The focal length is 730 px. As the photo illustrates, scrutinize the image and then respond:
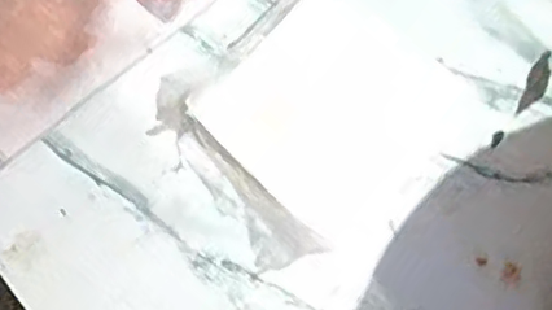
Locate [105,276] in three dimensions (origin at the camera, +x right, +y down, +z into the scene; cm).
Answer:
(-8.9, 6.3, 37.1)

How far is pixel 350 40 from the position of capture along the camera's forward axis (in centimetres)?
43.3

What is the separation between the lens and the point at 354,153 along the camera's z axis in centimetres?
41.0

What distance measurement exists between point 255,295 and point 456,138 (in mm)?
146

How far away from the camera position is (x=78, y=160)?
15.35 inches

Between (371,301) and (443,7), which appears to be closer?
(371,301)

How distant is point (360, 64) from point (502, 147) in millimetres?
92

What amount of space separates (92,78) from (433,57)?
20.0cm

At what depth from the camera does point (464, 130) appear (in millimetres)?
425

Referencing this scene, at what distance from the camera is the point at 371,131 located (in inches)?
16.40

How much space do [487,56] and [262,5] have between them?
13.7 centimetres

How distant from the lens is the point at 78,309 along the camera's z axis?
363mm

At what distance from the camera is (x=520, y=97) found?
17.17 inches

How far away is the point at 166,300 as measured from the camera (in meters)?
0.373

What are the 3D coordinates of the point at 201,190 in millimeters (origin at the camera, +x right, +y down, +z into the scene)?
(-41, 19, 396)

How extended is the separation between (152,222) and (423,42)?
0.194 meters

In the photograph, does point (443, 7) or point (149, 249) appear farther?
point (443, 7)

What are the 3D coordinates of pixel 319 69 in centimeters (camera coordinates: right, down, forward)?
(2.5, -4.9, 42.1)

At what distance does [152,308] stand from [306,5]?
0.197 metres

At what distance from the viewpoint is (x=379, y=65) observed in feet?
1.415

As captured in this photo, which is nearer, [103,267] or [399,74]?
[103,267]
